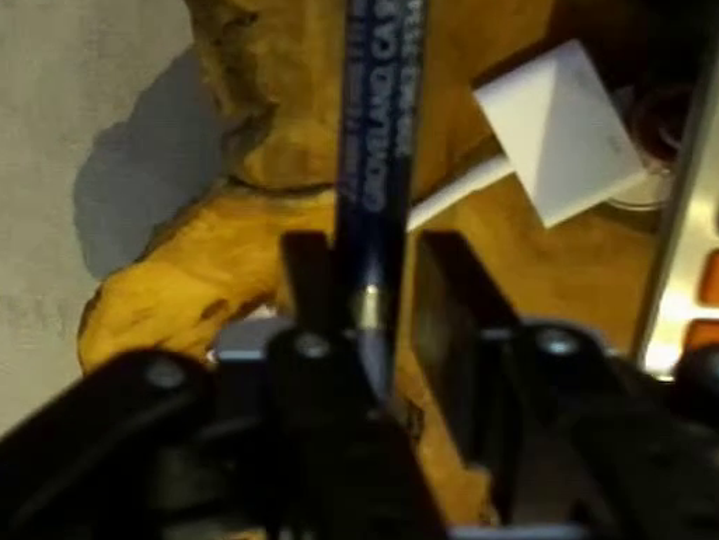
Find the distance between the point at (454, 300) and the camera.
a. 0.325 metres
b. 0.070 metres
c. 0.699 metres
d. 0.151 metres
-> d
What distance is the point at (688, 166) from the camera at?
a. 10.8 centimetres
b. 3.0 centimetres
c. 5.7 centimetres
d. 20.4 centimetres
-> d
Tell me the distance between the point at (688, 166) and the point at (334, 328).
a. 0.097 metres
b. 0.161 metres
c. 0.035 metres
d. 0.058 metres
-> a
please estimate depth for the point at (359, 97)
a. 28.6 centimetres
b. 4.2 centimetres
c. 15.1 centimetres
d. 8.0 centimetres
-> c
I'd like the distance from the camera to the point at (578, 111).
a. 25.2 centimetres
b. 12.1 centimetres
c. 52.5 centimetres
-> a
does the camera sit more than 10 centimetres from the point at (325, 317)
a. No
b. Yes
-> b
